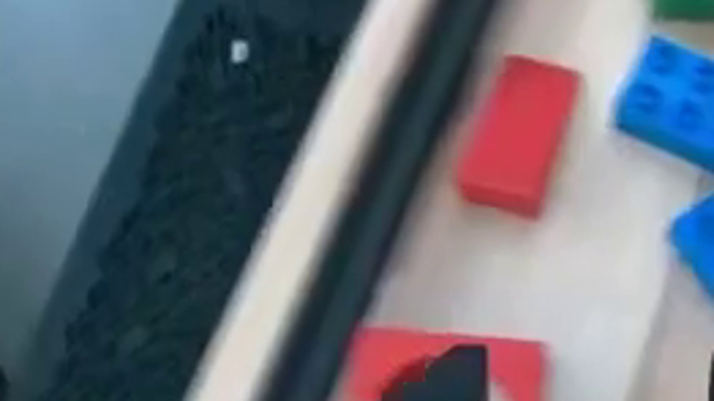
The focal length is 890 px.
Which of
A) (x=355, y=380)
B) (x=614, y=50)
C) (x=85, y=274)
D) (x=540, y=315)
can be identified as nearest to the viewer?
(x=355, y=380)

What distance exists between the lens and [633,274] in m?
0.299

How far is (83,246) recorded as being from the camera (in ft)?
2.135

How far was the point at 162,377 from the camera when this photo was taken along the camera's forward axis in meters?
0.610

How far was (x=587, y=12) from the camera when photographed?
33.2cm

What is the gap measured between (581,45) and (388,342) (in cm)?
13.7

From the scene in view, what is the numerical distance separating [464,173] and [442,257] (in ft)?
0.112

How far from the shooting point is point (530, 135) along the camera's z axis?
30.6 centimetres

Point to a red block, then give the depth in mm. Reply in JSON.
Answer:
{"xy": [519, 137], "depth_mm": 306}

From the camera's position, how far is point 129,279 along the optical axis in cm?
63.6

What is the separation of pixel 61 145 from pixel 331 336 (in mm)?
1163

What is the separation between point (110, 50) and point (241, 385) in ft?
3.894

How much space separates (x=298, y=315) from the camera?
0.994 feet

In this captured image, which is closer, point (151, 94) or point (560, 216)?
point (560, 216)

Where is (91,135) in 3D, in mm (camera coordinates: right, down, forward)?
(-376, -94, 1375)

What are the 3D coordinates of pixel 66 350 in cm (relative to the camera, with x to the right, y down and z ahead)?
(-19.0, 10.1, 63.1)

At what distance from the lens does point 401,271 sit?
1.040 ft

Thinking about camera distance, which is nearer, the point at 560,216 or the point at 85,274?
the point at 560,216
